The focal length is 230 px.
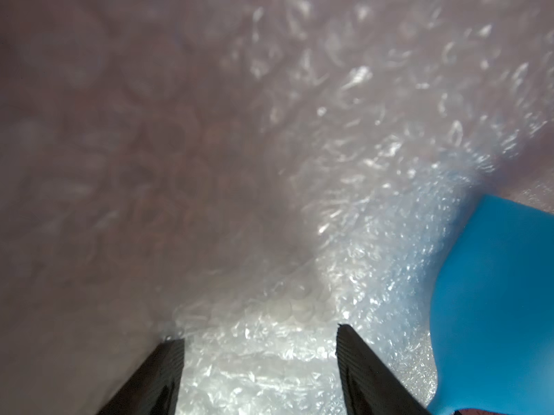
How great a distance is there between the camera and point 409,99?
8.2 cm

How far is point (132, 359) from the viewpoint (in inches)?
3.38

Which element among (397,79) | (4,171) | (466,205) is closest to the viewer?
(4,171)

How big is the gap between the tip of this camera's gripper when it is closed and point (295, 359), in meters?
0.038

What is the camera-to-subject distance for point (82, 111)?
0.052 m

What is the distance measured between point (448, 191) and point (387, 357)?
12.0cm

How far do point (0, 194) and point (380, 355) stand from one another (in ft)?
0.664

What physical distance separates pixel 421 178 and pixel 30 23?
0.129 metres

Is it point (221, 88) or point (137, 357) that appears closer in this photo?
point (221, 88)

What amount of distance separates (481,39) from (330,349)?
0.468 ft

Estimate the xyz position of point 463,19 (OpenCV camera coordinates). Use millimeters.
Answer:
(60, -57, 80)

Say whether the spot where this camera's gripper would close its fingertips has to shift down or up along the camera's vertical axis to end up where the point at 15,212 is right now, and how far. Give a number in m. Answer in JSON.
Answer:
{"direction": "up", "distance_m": 0.048}

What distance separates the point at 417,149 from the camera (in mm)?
96

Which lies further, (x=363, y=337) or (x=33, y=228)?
(x=363, y=337)

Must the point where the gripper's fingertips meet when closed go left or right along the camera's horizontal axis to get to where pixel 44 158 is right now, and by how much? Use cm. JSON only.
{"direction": "left", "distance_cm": 4.9}

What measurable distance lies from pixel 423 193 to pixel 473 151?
3.2cm

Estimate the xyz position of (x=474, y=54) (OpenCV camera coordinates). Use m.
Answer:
(0.070, -0.052, 0.088)

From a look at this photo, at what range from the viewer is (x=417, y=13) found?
70 mm

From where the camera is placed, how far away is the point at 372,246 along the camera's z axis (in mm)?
111

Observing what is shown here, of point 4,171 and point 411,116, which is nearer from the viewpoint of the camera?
point 4,171

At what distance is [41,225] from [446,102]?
0.137 m

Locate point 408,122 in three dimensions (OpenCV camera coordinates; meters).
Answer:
(0.046, -0.029, 0.087)

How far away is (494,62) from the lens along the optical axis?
0.314ft

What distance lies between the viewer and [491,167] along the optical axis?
0.438 feet

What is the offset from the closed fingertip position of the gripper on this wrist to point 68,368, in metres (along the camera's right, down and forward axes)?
(-0.066, 0.003, -0.019)

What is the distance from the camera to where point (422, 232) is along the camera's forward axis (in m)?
0.127

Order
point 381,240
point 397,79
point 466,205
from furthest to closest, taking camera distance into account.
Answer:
1. point 466,205
2. point 381,240
3. point 397,79
